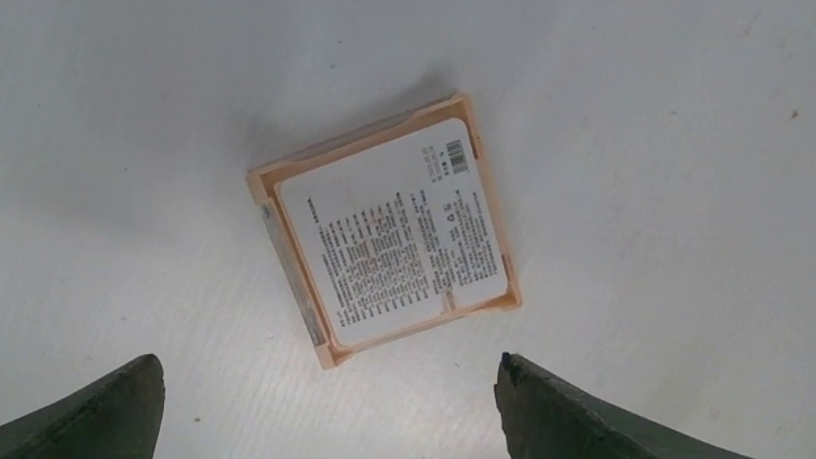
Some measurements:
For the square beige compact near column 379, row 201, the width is 7.3 cm.
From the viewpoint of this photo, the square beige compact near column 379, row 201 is 18.3 cm away.
